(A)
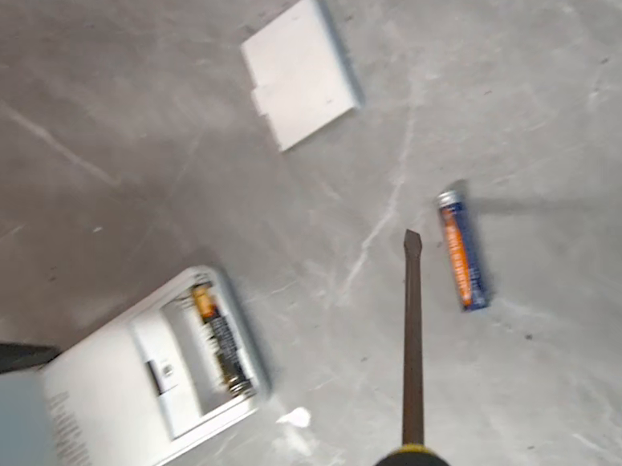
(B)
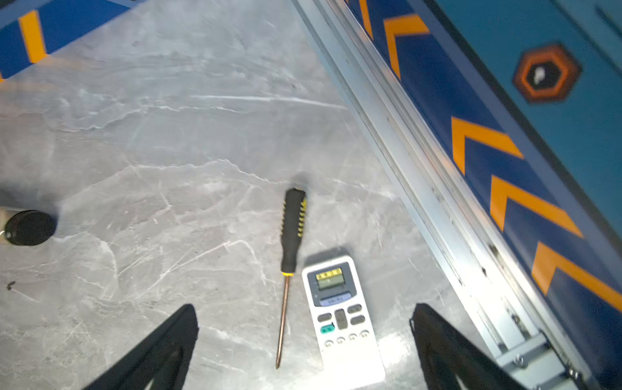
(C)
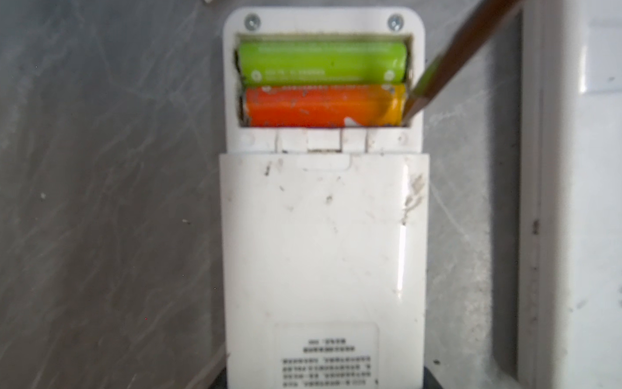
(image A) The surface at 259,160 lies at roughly 24.2 centimeters from the camera.
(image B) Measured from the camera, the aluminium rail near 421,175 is 28.8 centimeters away.
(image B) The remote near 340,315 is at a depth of 24.5 centimeters.
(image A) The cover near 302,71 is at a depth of 23.1 centimeters.
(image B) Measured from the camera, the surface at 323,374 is 25.4 centimeters away.
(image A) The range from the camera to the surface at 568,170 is 18.5 centimeters.
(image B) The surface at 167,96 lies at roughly 32.0 centimeters from the camera.
